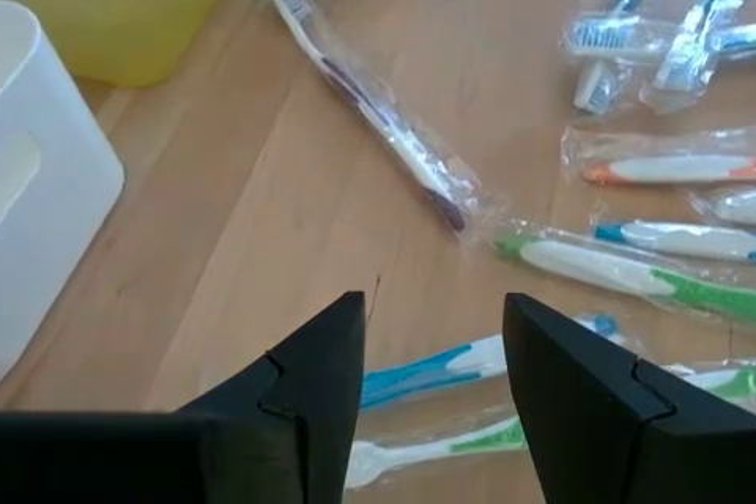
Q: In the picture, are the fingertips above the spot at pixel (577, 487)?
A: yes
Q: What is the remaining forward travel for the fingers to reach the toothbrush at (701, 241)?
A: ~10.0 centimetres
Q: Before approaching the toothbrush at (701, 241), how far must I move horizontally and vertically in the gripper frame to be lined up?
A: right by 12.1 centimetres and down by 2.3 centimetres
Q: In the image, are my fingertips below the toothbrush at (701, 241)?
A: yes
